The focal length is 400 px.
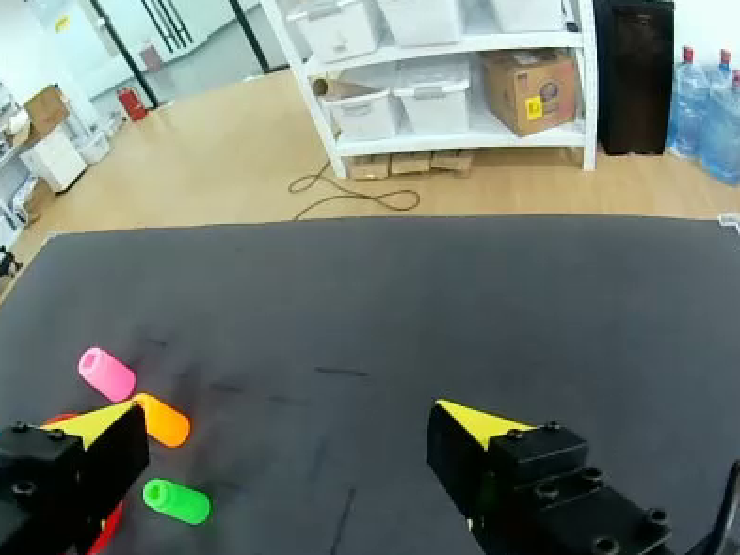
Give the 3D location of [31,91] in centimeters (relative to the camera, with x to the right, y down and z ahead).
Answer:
(-317.9, -184.7, 247.6)

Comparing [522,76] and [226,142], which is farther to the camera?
[226,142]

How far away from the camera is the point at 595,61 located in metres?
1.039

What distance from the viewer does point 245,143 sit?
218.9 centimetres

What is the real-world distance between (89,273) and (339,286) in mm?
434

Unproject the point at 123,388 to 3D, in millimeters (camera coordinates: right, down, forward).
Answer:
(-249, 118, 342)

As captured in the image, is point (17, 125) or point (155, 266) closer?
point (155, 266)

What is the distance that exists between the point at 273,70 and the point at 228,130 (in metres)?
1.013

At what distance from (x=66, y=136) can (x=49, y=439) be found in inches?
162.41

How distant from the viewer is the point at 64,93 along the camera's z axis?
9.369 ft

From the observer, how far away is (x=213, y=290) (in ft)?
1.374

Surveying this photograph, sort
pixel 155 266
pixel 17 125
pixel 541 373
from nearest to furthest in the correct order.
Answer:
pixel 541 373 → pixel 155 266 → pixel 17 125

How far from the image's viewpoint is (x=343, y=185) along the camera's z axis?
5.497 feet

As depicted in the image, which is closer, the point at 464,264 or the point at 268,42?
the point at 464,264

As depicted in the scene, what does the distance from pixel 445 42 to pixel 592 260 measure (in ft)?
3.599

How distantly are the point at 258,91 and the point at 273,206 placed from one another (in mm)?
1608

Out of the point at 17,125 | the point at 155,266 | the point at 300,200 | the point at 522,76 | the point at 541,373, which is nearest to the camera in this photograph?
the point at 541,373

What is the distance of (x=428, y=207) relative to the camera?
1.454m

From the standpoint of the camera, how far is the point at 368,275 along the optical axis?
37.7 centimetres

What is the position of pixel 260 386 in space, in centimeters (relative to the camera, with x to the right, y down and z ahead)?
(-9.2, 9.5, 32.6)

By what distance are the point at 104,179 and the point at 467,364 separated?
10.852ft

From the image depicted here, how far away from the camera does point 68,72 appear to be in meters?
2.829

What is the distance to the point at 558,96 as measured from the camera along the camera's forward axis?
1.244 meters
